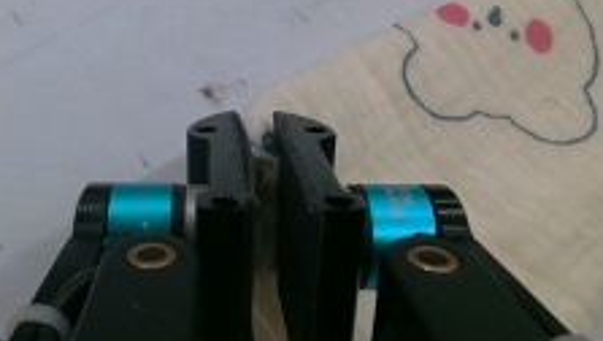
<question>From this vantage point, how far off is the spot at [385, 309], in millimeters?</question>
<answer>75 millimeters</answer>
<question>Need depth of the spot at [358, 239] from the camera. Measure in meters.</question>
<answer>0.081 meters</answer>
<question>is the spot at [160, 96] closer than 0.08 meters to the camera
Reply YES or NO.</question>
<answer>NO</answer>
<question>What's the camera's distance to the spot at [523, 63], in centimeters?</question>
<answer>17.2 centimeters</answer>
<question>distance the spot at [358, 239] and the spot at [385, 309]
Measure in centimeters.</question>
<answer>1.0 centimeters</answer>
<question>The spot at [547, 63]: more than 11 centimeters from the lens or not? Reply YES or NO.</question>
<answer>YES</answer>
